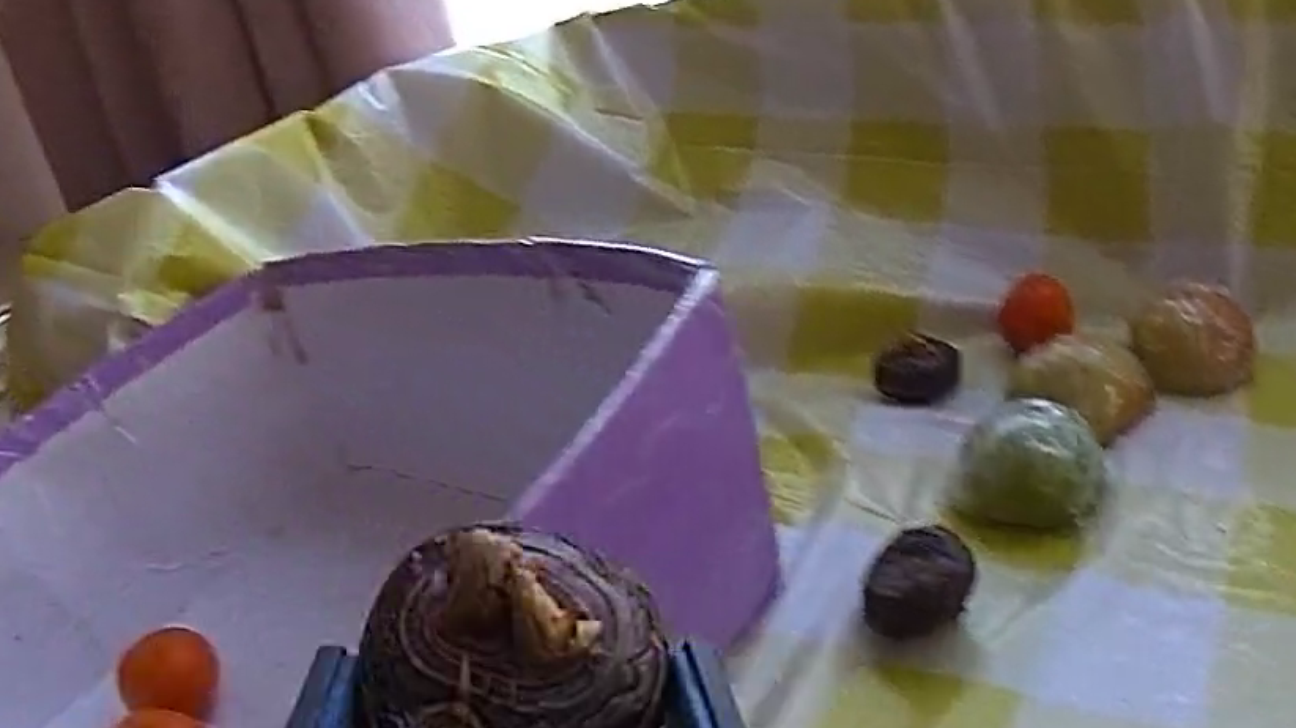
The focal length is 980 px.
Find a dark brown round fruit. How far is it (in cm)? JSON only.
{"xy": [509, 697], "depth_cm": 10.5}
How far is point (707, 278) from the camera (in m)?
0.284
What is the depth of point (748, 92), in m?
0.535
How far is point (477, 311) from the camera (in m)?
0.386
